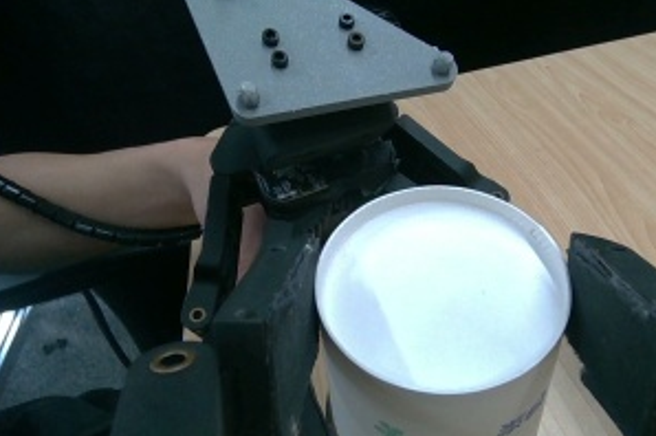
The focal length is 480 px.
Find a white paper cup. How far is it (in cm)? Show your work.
Pixel: (443, 278)
Edges: (326, 346), (555, 346)
Size in the image = 555 - 326 = 229 px
True size ≈ 4.1 cm
Distance from the camera = focal length * true size / size in the image = 480 * 4.1 / 229 = 8.6 cm
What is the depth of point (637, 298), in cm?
7.5
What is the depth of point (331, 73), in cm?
12.3
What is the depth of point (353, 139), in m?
0.153
